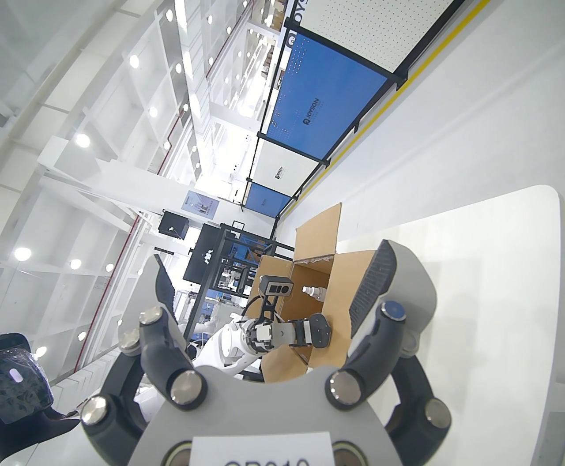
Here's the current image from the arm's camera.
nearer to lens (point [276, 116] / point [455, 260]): point [455, 260]
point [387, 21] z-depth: 1559 mm
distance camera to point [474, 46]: 1174 mm
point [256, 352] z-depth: 434 mm
